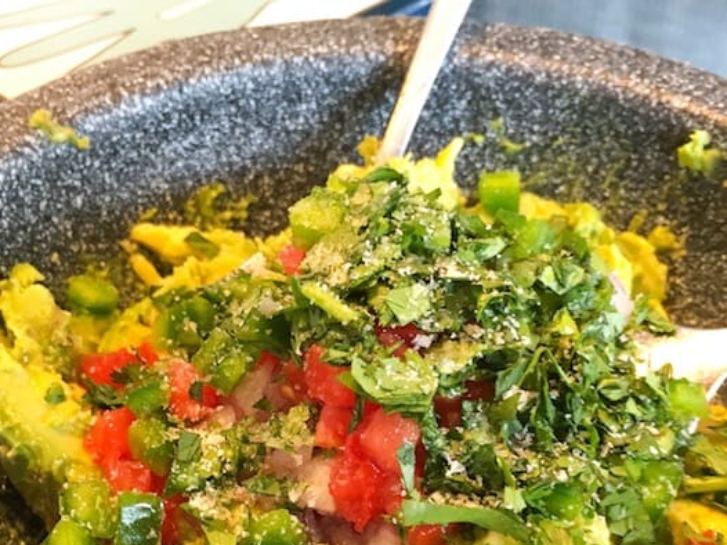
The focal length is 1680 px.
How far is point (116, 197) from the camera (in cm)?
32.7
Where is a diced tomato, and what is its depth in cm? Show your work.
Position in the image: (372, 466)
Edges: (350, 522), (393, 412)
Size in pixels = sqrt((393 - 350)^2 + (522 - 412)^2) = 118 px
Physical size ≈ 1.8 cm
Depth = focal length * physical size / size in pixels = 1680 * 1.8 / 118 = 25.6 cm
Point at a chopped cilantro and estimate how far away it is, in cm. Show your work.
Position in the image: (397, 382)
Edges: (350, 368), (436, 393)
Size in pixels = sqrt((436 - 350)^2 + (393 - 368)^2) = 90 px
Physical size ≈ 1.4 cm
Depth = focal length * physical size / size in pixels = 1680 * 1.4 / 90 = 26.1 cm
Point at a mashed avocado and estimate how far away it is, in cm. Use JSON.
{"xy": [394, 516], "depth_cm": 26.4}
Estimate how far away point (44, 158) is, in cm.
31.3
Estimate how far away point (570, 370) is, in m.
0.273
